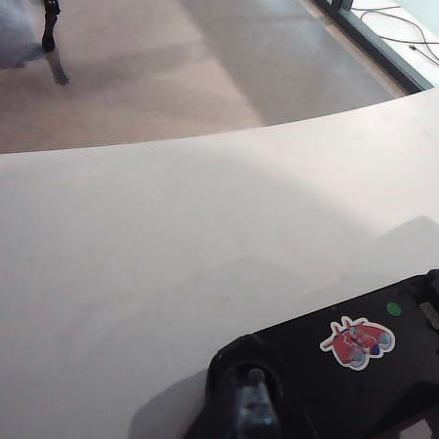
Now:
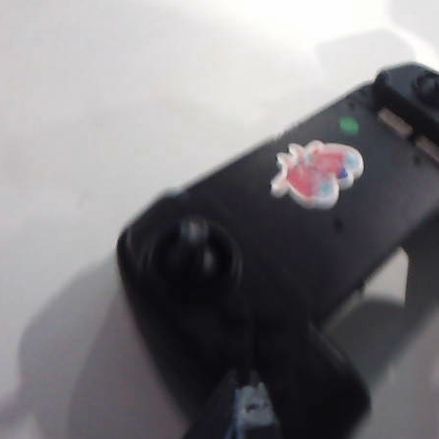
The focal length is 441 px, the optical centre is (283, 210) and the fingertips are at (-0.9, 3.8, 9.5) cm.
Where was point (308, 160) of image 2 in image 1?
[353, 332]
